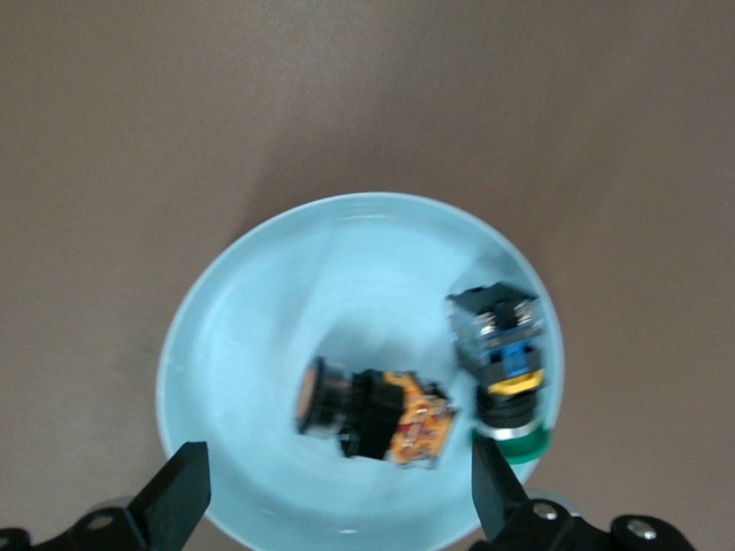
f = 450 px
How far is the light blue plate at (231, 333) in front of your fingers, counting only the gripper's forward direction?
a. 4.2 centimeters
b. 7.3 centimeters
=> a
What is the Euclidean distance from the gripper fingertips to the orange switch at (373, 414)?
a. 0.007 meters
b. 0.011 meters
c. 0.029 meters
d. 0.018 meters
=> c
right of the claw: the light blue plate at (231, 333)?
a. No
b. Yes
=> a
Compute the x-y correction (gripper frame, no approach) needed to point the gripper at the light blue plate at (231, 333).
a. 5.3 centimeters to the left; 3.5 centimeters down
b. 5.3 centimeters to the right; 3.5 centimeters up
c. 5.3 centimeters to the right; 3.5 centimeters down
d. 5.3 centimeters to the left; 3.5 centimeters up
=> d
